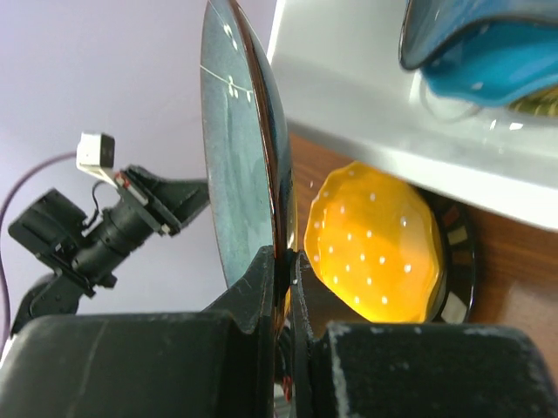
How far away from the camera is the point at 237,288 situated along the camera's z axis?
0.098 metres

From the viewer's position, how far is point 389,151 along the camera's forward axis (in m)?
0.160

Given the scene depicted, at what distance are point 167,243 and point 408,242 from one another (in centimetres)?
54.8

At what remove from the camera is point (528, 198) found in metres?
0.106

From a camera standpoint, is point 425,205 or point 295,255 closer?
point 295,255

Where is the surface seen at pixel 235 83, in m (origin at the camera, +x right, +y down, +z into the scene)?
(-0.024, -0.062, 0.162)

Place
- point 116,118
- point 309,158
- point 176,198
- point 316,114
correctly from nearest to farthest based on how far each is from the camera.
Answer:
1. point 316,114
2. point 176,198
3. point 309,158
4. point 116,118

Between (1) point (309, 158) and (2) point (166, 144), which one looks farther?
(2) point (166, 144)

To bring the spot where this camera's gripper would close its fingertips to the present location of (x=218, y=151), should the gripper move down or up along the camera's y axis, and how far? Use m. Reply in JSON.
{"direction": "up", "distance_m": 0.055}

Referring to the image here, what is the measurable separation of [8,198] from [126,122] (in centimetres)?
22.8

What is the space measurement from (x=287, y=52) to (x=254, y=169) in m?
0.161

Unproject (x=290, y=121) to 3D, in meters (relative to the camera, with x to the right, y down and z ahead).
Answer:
(0.003, -0.065, 0.241)

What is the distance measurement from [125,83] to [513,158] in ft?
1.962

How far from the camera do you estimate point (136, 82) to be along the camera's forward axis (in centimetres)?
60.1

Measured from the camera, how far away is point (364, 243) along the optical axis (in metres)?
0.378

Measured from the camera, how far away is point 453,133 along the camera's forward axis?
287 millimetres

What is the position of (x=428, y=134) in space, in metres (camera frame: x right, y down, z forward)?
(0.118, -0.067, 0.284)

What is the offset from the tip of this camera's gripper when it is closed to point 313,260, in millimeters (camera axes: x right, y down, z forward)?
(37, 42, 296)

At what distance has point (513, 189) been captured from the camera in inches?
4.33

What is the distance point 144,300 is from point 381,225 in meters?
0.599

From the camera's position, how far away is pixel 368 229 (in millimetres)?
373

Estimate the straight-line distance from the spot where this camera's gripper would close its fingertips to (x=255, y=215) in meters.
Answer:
0.027

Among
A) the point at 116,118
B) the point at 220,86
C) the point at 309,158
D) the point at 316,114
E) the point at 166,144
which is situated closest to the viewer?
the point at 220,86

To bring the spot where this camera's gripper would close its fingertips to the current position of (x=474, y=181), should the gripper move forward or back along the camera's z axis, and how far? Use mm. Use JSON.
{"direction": "back", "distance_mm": 27}

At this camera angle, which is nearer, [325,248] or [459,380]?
[459,380]

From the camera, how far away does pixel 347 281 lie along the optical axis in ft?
1.312

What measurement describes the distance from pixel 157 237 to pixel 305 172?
1.190 feet
